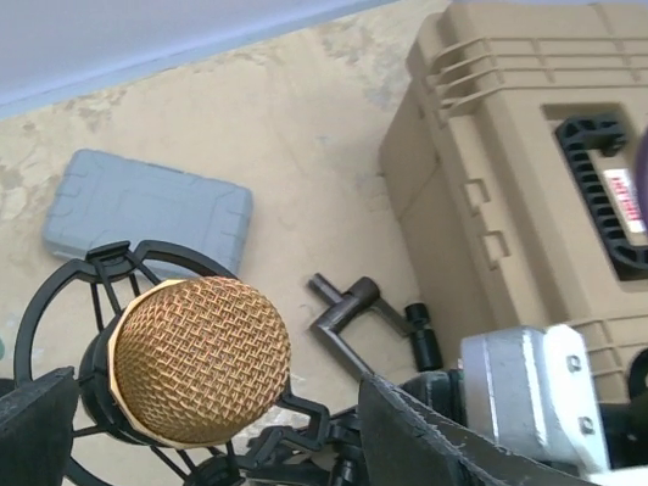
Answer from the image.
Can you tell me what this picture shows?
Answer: It shows a microphone with a gold mesh grille in a black mount near the dark gripper fingers, with a blue-grey case, a large tan case and some dark metal hardware on a worn, pale surface.
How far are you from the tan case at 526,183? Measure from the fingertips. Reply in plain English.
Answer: The tan case at 526,183 is 35 cm away.
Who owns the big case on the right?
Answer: I can't tell who owns it from the photo.
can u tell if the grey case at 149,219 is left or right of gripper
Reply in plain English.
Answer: Left for the grey case at 149,219.
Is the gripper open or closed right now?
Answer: The gripper looks open, with its two dark fingers spread apart at the bottom of the view.
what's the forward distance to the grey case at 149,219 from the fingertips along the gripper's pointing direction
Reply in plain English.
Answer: I'd say 33 cm.
